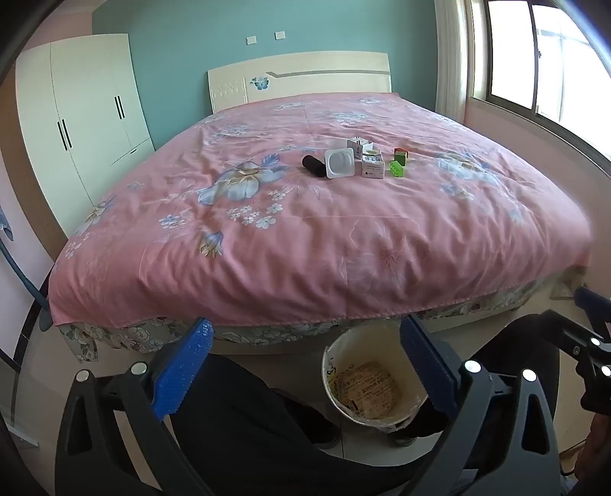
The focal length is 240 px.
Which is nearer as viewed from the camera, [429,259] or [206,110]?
[429,259]

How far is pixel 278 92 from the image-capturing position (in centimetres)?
184.0

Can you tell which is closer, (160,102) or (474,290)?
(474,290)

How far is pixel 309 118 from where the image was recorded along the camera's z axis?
104.5 cm

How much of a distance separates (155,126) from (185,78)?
66.6 centimetres

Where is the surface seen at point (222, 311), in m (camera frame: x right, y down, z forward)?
(-0.146, 0.099, 0.370)

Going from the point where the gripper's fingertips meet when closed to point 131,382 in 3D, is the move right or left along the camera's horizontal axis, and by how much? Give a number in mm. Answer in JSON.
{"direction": "left", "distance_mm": 61}

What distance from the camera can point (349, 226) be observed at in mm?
362

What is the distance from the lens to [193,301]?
35.3 cm

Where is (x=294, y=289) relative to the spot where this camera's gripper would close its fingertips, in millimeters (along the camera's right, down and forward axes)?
(-20, 19, 220)

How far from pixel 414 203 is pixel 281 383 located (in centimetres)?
66.6

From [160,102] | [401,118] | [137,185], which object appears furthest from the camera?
[160,102]

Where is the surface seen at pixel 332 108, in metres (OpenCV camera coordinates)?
(0.149, -0.896, 1.239)

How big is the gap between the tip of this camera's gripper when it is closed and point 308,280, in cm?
21.7

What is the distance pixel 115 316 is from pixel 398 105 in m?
1.86

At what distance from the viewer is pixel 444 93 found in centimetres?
157.9

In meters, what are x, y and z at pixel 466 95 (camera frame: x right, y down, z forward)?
(1.451, -1.451, 1.391)

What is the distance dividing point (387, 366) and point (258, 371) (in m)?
0.43

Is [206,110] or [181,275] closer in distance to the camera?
[181,275]

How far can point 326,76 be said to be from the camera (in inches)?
69.10

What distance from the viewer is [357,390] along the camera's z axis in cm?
62.4

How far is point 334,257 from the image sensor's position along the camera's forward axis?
1.146ft

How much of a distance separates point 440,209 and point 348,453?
69.0 cm

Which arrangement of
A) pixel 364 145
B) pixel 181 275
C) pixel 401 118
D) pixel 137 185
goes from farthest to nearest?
pixel 401 118, pixel 137 185, pixel 364 145, pixel 181 275

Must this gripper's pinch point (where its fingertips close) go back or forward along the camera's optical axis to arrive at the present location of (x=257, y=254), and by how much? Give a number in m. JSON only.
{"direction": "forward", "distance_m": 0.222}

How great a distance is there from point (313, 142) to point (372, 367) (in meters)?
0.74

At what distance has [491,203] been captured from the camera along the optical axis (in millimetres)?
385
